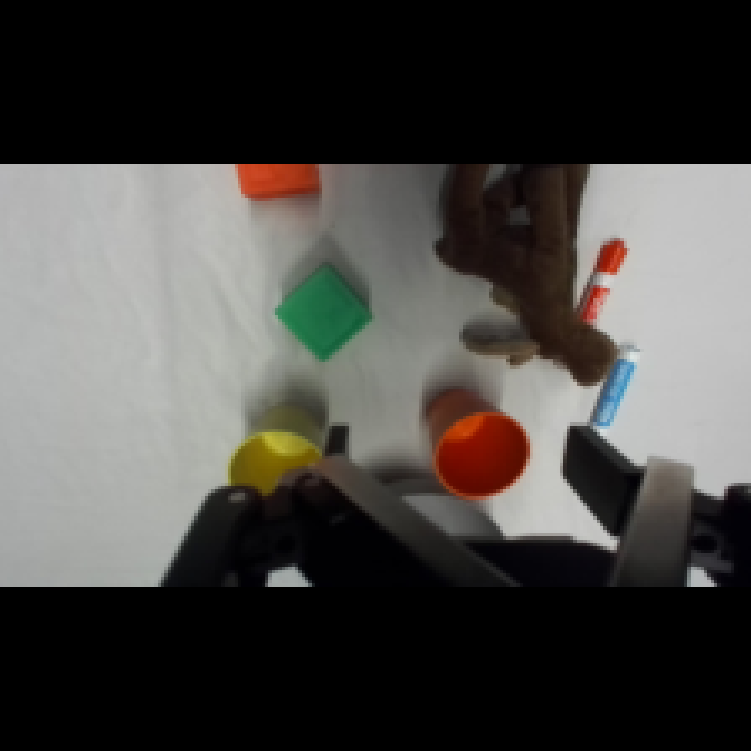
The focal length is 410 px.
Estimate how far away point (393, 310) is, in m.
0.370
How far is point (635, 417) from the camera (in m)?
0.426
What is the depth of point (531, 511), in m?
0.452
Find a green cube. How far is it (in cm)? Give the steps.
Position in the image: (323, 310)
Opposite edges: (300, 285), (348, 341)
Span in pixels = √((348 - 300)² + (341 - 285)²) = 74 px
True span ≈ 5.6 cm
Depth = focal length · true span / span in pixels = 410 · 5.6 / 74 = 31.0 cm
